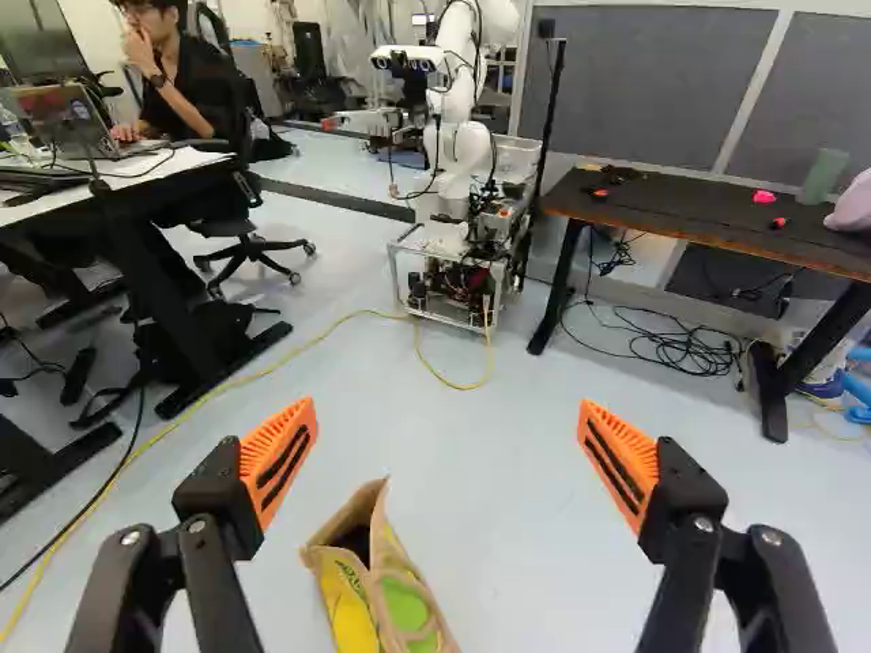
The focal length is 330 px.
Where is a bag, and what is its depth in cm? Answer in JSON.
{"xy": [379, 601], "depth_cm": 53.7}
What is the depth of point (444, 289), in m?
1.47
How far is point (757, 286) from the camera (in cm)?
129.0
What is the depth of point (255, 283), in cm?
190.5
